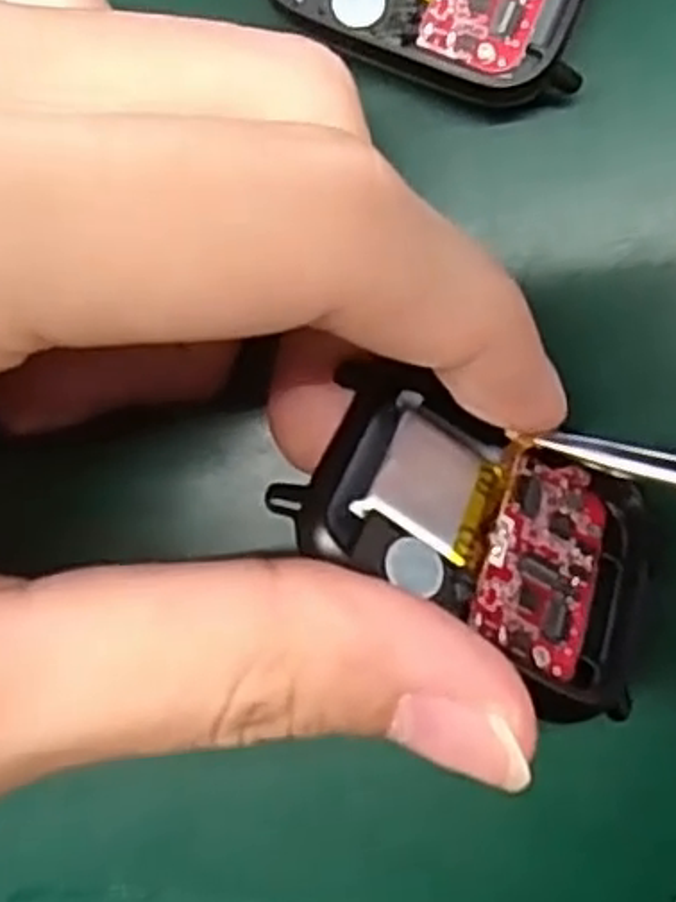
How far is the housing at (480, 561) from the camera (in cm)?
13.1
